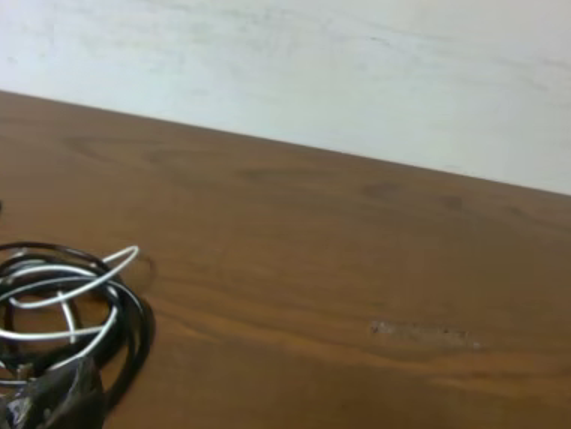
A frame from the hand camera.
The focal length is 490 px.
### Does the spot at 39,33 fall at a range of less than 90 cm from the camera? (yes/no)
Yes.

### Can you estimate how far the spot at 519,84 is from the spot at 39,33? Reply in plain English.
56.7 cm

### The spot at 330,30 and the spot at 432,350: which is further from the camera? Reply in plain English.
Probably the spot at 330,30.

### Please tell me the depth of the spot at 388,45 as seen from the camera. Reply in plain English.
54.3 cm or so.

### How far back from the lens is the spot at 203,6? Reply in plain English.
About 56.3 cm from the camera.

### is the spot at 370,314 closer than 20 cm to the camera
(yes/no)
No.

